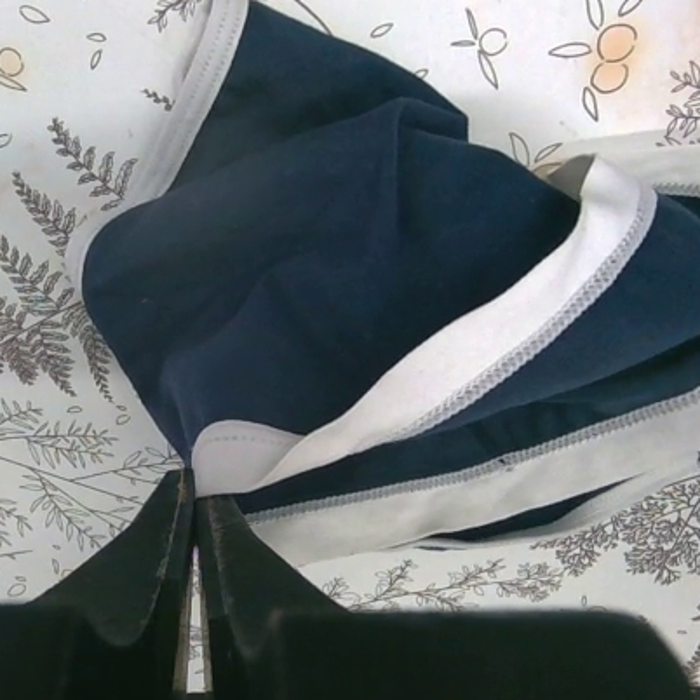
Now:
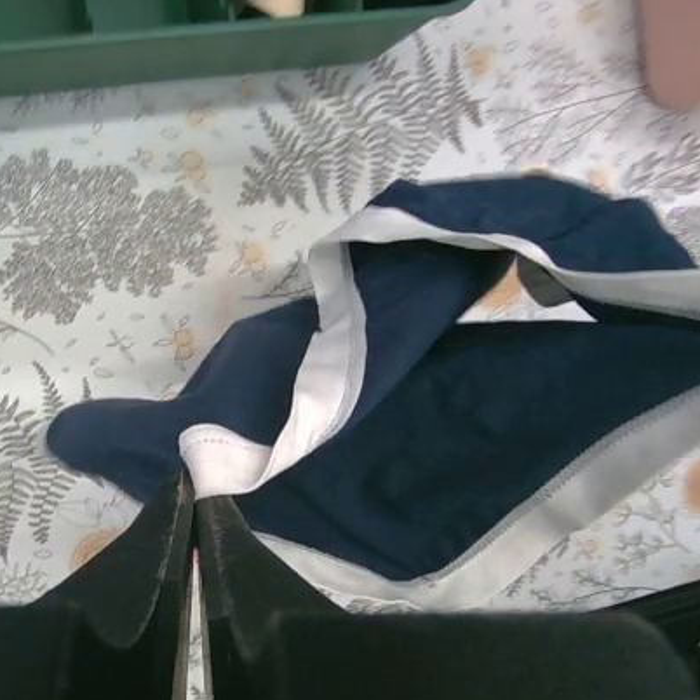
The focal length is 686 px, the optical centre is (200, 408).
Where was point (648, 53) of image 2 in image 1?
out of view
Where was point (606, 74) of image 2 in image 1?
out of view
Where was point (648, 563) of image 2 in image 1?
out of view
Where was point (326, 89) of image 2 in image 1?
out of view
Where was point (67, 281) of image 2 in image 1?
out of view
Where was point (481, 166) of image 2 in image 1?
out of view
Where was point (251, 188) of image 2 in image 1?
out of view
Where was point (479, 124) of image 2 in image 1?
out of view
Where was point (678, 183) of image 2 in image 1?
out of view
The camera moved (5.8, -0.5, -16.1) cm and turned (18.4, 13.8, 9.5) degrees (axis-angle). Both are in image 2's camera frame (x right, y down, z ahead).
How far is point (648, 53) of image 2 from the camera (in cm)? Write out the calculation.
In image 1: out of view, so can't triangulate
Estimated depth: about 40.9 cm
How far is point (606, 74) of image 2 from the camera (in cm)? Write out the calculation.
In image 1: out of view, so can't triangulate
Estimated depth: about 41.2 cm
